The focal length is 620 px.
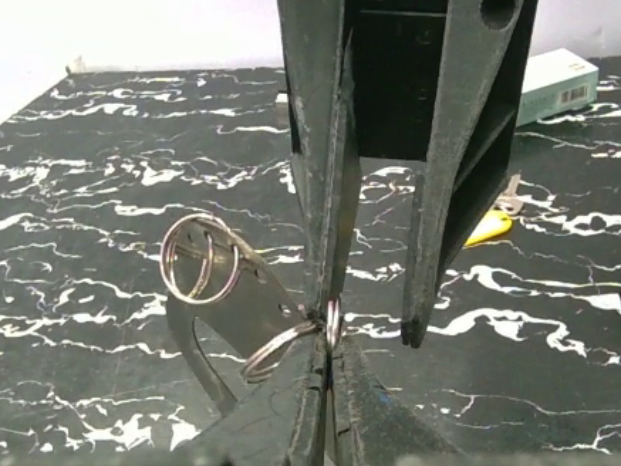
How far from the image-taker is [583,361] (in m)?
0.33

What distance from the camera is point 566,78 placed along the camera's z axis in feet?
1.72

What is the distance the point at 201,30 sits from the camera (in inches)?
31.74

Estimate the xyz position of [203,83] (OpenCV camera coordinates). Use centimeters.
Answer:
(-12.5, -17.7, 74.9)

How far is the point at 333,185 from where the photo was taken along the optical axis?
0.15m

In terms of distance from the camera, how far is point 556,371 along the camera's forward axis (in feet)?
1.07

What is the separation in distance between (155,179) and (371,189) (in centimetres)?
20.9

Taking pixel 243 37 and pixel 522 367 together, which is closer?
pixel 522 367

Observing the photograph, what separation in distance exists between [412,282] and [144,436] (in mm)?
255

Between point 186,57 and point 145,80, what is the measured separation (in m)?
0.07

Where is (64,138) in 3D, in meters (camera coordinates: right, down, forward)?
(-0.270, -0.103, 0.696)

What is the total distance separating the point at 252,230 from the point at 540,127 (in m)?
0.26

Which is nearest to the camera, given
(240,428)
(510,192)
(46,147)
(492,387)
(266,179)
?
(240,428)

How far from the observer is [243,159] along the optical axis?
22.80 inches

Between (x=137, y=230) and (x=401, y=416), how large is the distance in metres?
0.46

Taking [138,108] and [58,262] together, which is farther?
[138,108]

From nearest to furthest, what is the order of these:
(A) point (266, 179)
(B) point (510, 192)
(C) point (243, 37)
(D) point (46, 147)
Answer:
(B) point (510, 192), (A) point (266, 179), (D) point (46, 147), (C) point (243, 37)

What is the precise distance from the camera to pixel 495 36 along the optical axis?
141 mm

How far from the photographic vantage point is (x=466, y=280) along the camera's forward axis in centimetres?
39.5

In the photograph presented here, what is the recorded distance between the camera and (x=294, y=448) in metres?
0.08

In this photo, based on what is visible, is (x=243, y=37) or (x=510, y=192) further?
(x=243, y=37)

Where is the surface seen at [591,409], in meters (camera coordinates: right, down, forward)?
(0.144, 0.090, 0.301)

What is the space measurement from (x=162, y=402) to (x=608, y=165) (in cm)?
36.7
